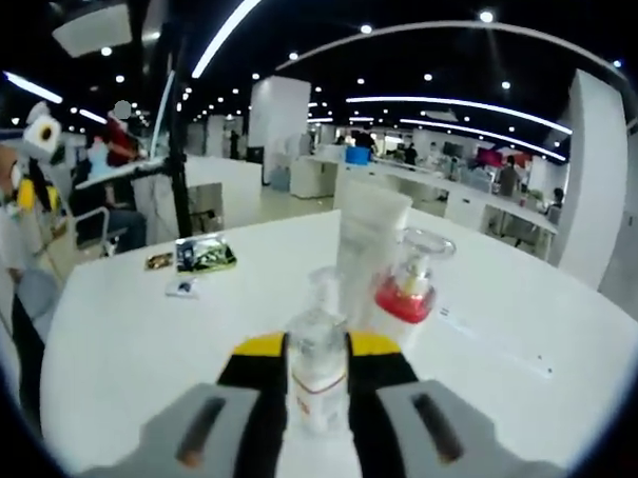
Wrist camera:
Query: Of the spot at (442,267) and the spot at (471,316), which is a longer way from the camera? Format: JSON
Result: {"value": "spot at (442,267)"}
Query: Of the spot at (234,278) and the spot at (437,375), which is a longer way from the camera? Format: JSON
Result: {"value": "spot at (234,278)"}
Query: Of the spot at (352,216) and the spot at (281,225), which is a longer way from the camera? Format: JSON
Result: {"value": "spot at (281,225)"}
